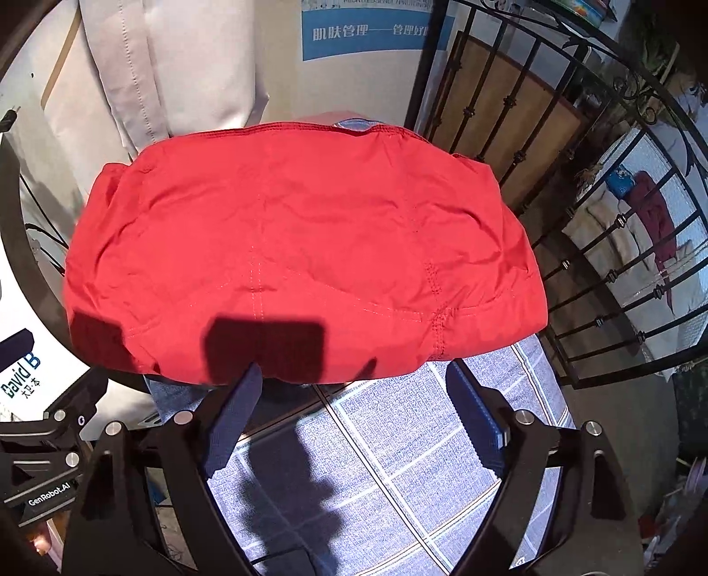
How far is the surface at x=440, y=394 from where the picture was taken? No need to be exact. About 43 cm.
Give me the depth of the surface at x=360, y=346. No need to be exact. About 22 cm from the camera.
What's the distance to the surface at x=338, y=372 from the camera position? No need to be exact. About 23 cm.
Taking depth into account, what's the distance between the surface at x=440, y=394 and the surface at x=338, y=372? No need to be exact. Approximately 28 cm.
If I'm looking through this camera, how far away is the surface at x=389, y=79? No need to be exact. The surface at x=389, y=79 sits about 78 cm away.
How far is the surface at x=143, y=200 from where the picture was taken? No need to be exact. I'd estimate 23 cm.
Looking at this photo, what's the depth of the surface at x=452, y=322? No need to be exact. About 23 cm.
How far is the surface at x=188, y=292 from the surface at x=389, y=79? No need to be exact. Looks like 99 cm.
